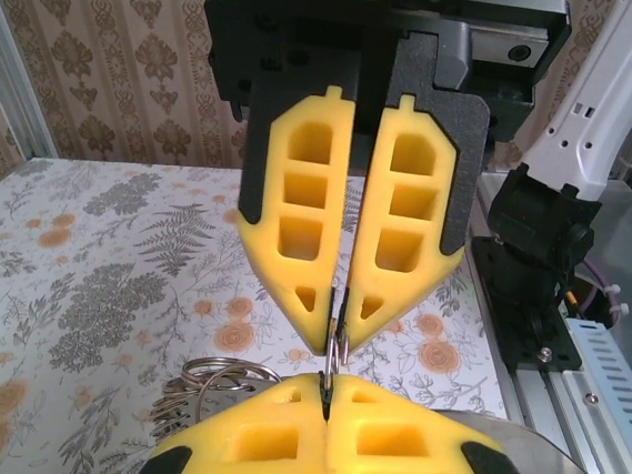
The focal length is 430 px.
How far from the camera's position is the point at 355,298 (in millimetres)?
104

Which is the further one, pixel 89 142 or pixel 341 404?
pixel 89 142

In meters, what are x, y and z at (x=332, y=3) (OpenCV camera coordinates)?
(0.004, -0.061, 0.112)

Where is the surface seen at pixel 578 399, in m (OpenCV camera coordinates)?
(0.234, 0.145, 0.381)

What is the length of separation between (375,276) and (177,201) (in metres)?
0.581

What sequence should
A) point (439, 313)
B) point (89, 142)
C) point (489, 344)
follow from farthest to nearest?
point (89, 142) > point (439, 313) > point (489, 344)

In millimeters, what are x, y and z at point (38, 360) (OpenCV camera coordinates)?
(-266, 118, 410)

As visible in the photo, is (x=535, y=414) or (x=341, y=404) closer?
(x=341, y=404)

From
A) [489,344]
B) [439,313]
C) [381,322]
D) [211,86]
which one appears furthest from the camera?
[211,86]

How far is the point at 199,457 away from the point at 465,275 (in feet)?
1.613

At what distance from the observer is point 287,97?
109mm

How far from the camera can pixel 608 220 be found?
60.9 centimetres

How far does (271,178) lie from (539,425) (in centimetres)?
36.9

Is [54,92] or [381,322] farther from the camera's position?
[54,92]

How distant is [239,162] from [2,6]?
42.6 cm

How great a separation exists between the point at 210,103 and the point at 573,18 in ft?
1.815

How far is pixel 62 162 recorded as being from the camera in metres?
0.734

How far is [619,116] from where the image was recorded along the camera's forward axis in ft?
1.133

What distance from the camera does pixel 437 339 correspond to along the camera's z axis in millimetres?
435

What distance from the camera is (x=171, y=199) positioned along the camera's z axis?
64.5cm

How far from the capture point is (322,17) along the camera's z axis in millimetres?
111

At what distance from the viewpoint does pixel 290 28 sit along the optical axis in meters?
0.116
